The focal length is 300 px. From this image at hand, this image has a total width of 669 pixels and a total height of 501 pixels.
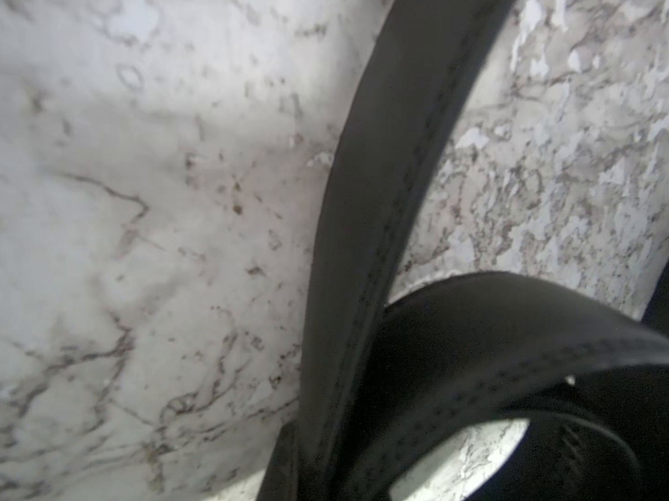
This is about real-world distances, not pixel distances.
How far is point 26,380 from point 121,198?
0.040 m

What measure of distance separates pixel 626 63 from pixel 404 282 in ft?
0.412

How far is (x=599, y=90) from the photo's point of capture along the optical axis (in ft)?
0.421

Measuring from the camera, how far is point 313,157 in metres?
0.076

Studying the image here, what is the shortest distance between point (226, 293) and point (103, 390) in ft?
0.109

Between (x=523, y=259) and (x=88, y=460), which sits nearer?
(x=88, y=460)

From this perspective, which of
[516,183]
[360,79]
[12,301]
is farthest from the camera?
[516,183]

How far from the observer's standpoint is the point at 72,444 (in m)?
0.062

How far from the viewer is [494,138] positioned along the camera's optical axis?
0.106 m

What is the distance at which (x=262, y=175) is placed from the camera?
0.071 meters

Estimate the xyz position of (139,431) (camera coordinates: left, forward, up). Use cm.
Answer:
(4.8, 6.9, -4.1)

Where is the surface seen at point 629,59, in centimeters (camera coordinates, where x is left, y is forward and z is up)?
(-11.6, 13.3, 7.1)

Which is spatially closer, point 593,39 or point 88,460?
point 88,460

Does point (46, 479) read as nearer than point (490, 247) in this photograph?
Yes

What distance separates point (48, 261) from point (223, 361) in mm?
42

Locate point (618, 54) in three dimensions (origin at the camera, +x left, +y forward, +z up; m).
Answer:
(-0.108, 0.129, 0.070)

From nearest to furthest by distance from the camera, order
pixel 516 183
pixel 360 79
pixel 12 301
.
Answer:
pixel 12 301
pixel 360 79
pixel 516 183

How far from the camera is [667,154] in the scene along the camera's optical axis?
0.562 feet

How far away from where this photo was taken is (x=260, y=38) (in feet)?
0.212

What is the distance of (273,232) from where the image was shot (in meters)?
0.075

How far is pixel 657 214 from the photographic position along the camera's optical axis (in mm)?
184

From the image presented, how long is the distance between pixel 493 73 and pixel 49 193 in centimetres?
11.8
